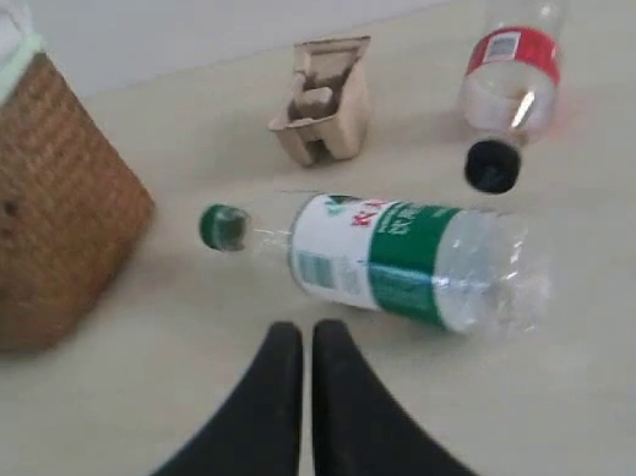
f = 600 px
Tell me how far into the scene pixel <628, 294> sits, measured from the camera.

roughly 305 millimetres

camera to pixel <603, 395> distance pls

roughly 276 millimetres

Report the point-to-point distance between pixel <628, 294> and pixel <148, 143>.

roughly 502 millimetres

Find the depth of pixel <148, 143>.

roughly 653 millimetres

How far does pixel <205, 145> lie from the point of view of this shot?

roughly 600 millimetres

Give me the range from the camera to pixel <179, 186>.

roughly 561 millimetres

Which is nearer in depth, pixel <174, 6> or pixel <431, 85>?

pixel <431, 85>

